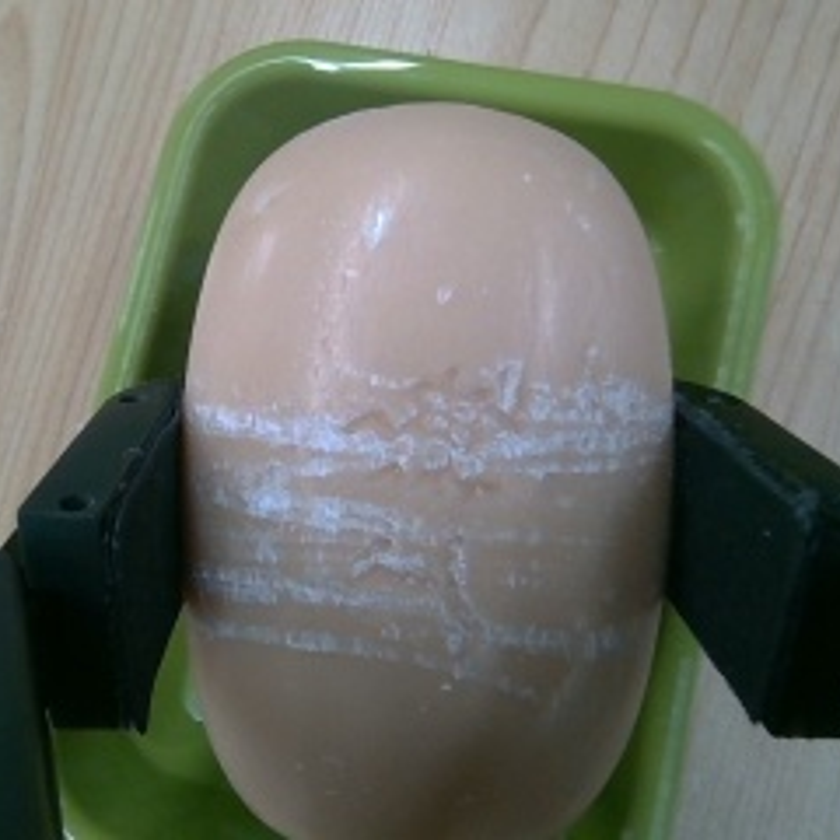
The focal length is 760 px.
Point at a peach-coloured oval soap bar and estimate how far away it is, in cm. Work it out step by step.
Pixel: (428, 411)
Endpoints: (187, 472), (666, 472)
Size in the image = 666 - 187 = 479 px
Actual size ~ 5.0 cm
Depth = focal length * actual size / size in the image = 760 * 5.0 / 479 = 7.9 cm
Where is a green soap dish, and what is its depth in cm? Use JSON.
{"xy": [145, 789], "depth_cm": 10.9}
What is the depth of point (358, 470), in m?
0.073
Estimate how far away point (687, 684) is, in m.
0.097
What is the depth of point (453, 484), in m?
0.073
